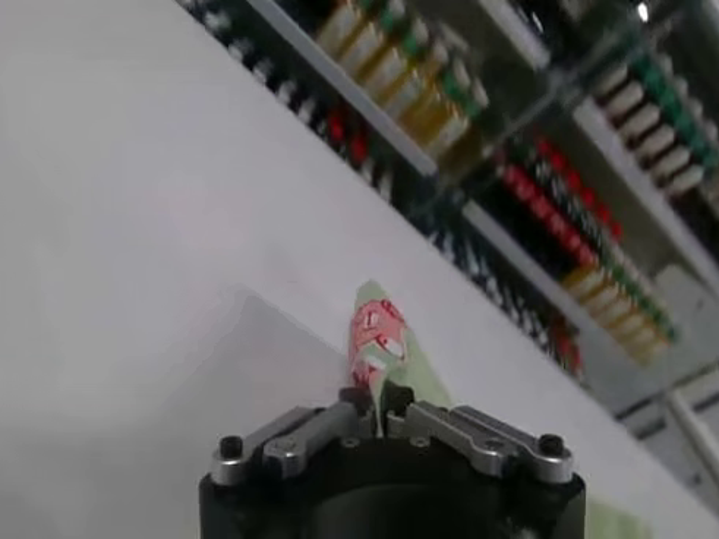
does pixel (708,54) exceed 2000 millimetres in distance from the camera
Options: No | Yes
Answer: No
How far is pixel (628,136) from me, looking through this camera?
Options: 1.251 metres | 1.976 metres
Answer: 1.251 metres
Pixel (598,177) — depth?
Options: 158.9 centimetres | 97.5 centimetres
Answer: 158.9 centimetres
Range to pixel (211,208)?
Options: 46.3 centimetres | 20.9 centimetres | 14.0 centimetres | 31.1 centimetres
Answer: 31.1 centimetres
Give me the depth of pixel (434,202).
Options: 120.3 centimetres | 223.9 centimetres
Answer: 120.3 centimetres
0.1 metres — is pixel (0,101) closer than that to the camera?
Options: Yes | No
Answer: No
